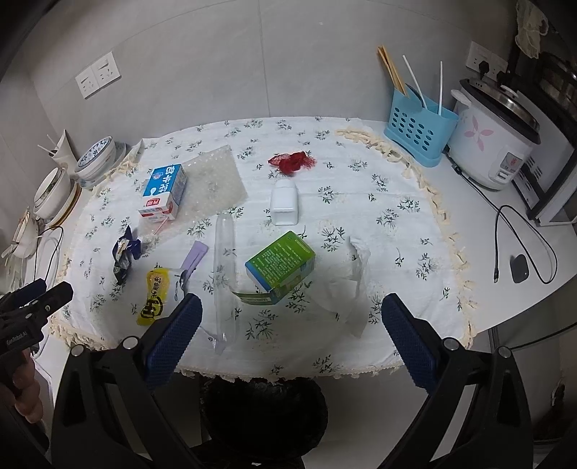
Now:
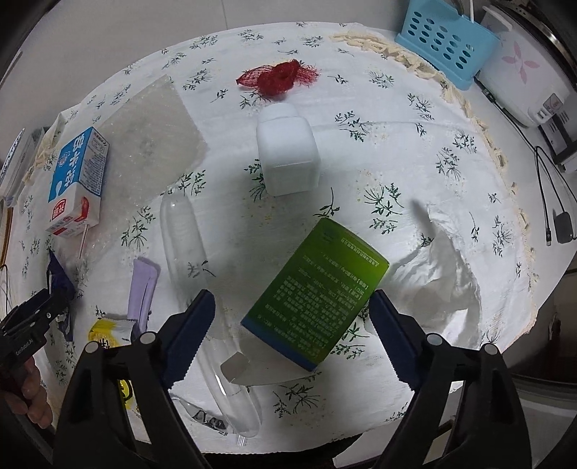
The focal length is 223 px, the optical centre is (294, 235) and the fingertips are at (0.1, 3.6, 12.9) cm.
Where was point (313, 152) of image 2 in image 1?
[296, 206]
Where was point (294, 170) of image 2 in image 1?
[285, 213]
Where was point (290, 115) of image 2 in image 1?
[289, 186]
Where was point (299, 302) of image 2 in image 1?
[271, 260]
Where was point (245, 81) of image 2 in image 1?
[272, 162]
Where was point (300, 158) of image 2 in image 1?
[288, 208]
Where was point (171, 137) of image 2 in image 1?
[228, 184]
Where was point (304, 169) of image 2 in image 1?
[291, 214]
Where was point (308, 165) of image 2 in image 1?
[293, 212]
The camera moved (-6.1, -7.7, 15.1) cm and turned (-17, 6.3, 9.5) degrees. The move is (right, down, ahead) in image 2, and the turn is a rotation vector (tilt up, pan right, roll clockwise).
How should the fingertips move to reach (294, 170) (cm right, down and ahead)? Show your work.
Match in image 1: (285, 213)
Lens distortion: small
Corrected for the turn = (285, 213) rotated by (17, -6.3, -9.5) degrees = (249, 146)
Shift in x = 249 − 294 = -45 px
Pixels from centre = 249 − 294 = -45 px
Depth = (focal length × move right − pixels from centre × move ahead) ÷ shift = (223 × (-6.1) − (-45) × 15.1) ÷ (-45) = (-1360.3 − (-679.5)) ÷ (-45) = -680.8 ÷ (-45) = 15.1 cm
Right of the camera = (x − centre x) × depth ÷ focal length = (294 − 294) × 15.1 ÷ 223 = 0.0 cm
Down from the camera = (y − centre y) × depth ÷ focal length = (170 − 235) × 15.1 ÷ 223 = -4.4 cm
From the fingertips = (right, down, depth) − fingertips = (0.0, -4.4, 15.1) − (0.1, 3.6, 12.9) = (-0.1, -8.0, 2.2) cm
Would the fingertips close on that exact spot? no
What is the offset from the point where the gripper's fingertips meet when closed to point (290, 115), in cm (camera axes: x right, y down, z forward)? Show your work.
Match in image 1: (289, 186)
Lens distortion: large, but it mostly cancels out here
Corrected for the turn = (289, 186) rotated by (17, -6.3, -9.5) degrees = (247, 113)
Shift in x = 247 − 290 = -43 px
Pixels from centre = 247 − 294 = -47 px
Depth = (focal length × move right − pixels from centre × move ahead) ÷ shift = (223 × (-6.1) − (-47) × 15.1) ÷ (-43) = (-1360.3 − (-709.7)) ÷ (-43) = -650.6 ÷ (-43) = 15.1 cm
Right of the camera ≈ -0.2 cm
Down from the camera ≈ -9.1 cm
From the fingertips = (right, down, depth) − fingertips = (-0.2, -9.1, 15.1) − (0.1, 3.6, 12.9) = (-0.3, -12.7, 2.2) cm
Would the fingertips close on that exact spot? no
